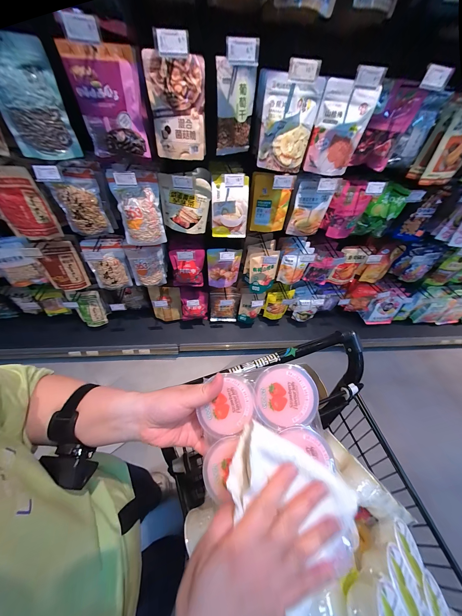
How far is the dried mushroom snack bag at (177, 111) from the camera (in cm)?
64.0
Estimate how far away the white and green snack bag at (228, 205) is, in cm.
87.8
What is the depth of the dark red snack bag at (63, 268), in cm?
110.4
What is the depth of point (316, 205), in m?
0.94
